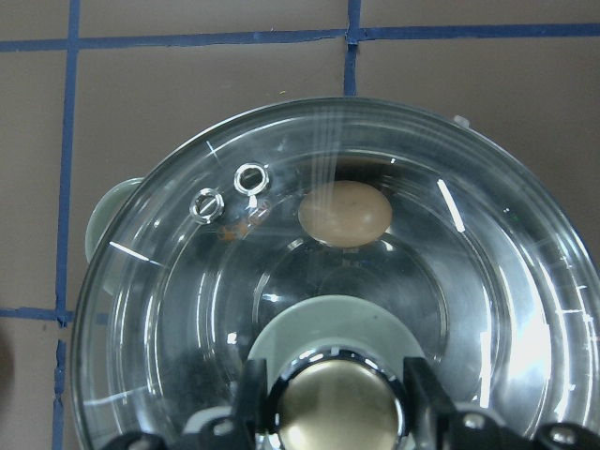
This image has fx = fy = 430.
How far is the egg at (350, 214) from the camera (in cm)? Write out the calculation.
Physical size ≈ 6.1 cm
Endpoints: (298, 214), (391, 214)
Size in pixels = 391 - 298 = 93 px
Depth = focal length × physical size / size in pixels = 430 × 6.1 / 93 = 28.2 cm
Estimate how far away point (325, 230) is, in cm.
28.8
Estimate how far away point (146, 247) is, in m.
0.218
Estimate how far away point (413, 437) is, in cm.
14.0
